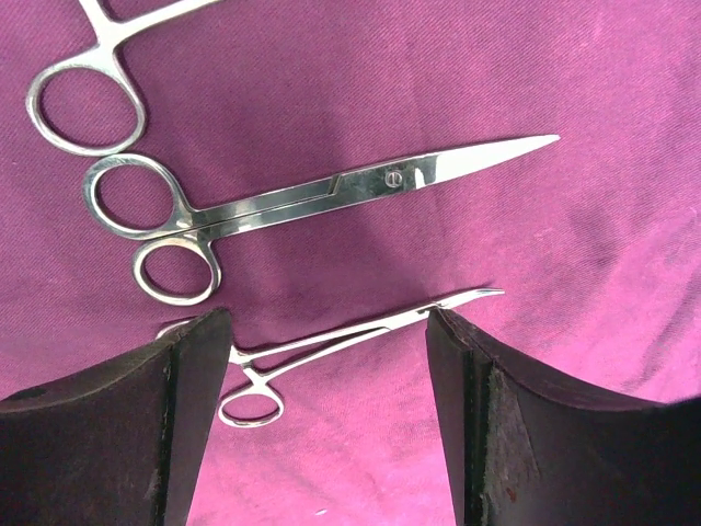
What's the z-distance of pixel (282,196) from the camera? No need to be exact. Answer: 0.13 meters
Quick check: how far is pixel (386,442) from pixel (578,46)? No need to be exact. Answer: 0.17 meters
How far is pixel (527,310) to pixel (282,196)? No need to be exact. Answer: 0.10 meters
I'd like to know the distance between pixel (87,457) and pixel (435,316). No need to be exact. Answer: 0.10 meters
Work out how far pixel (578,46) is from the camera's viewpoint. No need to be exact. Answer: 0.11 meters
